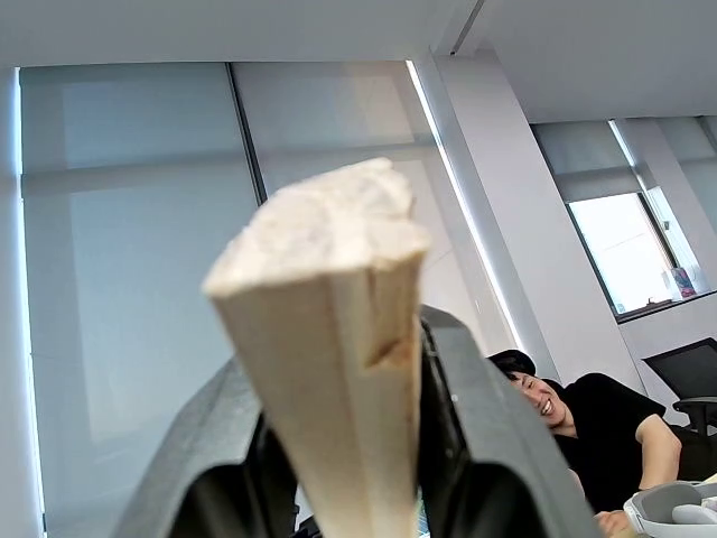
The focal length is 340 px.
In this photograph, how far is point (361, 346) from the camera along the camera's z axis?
5.4cm

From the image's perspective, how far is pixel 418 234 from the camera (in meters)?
0.058

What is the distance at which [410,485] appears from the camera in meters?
0.070

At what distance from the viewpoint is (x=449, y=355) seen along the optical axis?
0.066 meters

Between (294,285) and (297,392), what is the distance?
0.020 m

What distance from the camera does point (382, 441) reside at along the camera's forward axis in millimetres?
62

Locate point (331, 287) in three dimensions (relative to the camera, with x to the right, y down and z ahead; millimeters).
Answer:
(-4, 0, 49)

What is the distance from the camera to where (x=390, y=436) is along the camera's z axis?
6.1cm

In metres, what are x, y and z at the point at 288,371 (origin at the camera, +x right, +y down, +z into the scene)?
(-0.011, 0.014, 0.055)

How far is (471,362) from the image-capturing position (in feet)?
0.212

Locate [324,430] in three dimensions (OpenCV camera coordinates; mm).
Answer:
(-6, 25, 60)

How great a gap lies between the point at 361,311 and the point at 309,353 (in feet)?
0.036

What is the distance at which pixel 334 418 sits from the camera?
0.059 m

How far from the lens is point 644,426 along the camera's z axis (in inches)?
36.92
